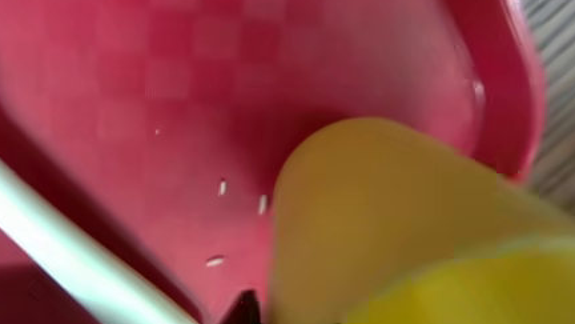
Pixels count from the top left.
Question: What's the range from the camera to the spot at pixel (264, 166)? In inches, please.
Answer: 5.6 in

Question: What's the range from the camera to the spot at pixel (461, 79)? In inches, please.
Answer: 6.2 in

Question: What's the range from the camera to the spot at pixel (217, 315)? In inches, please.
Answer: 6.3 in

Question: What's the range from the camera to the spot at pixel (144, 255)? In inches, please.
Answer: 5.5 in

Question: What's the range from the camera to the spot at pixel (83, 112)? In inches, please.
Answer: 4.7 in

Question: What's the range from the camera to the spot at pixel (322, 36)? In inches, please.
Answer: 5.2 in

